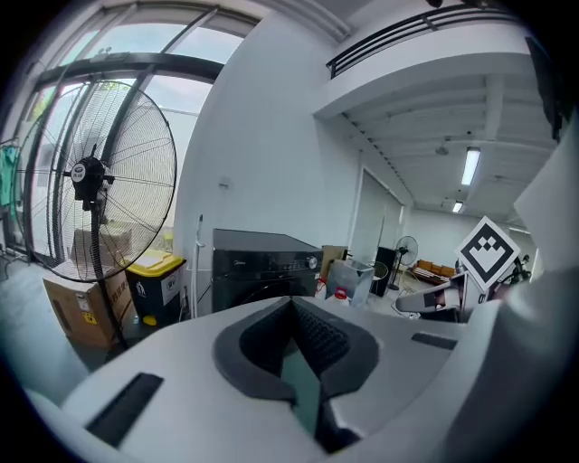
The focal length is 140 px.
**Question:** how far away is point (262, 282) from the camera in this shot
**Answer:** ~59.0 centimeters.

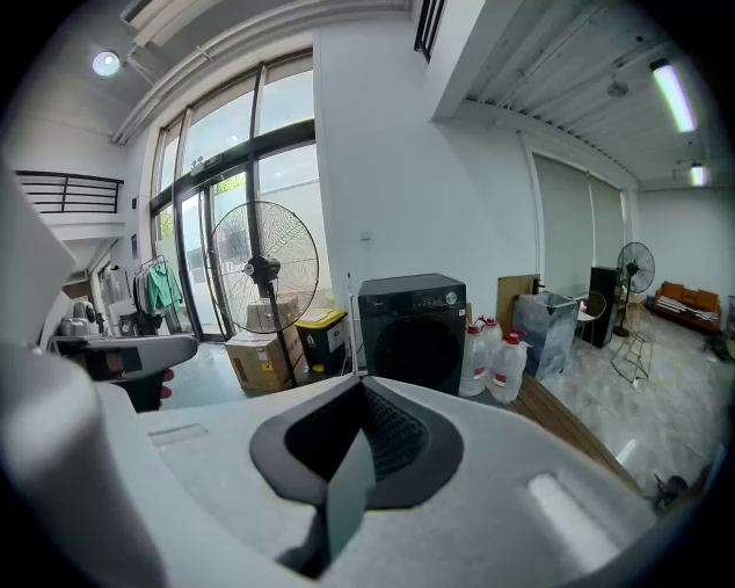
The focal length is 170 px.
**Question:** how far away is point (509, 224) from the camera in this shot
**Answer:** ~143.4 centimeters.

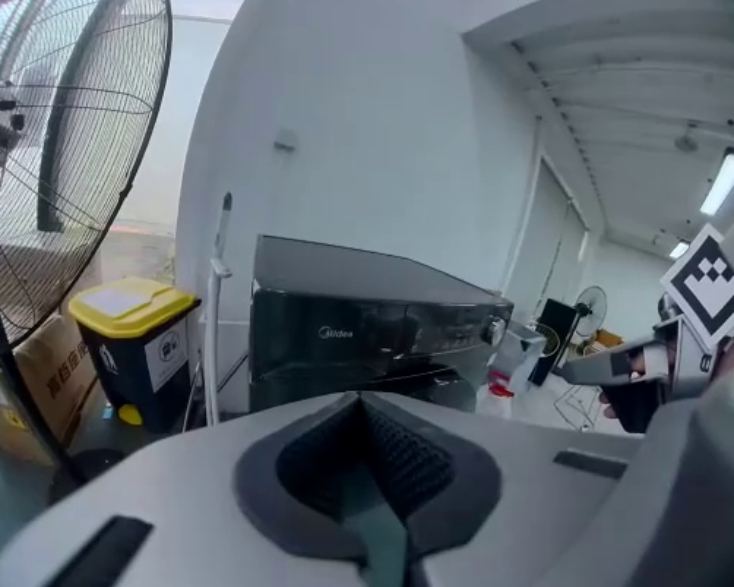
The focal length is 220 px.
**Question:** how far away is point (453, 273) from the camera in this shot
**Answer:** ~146.7 centimeters.

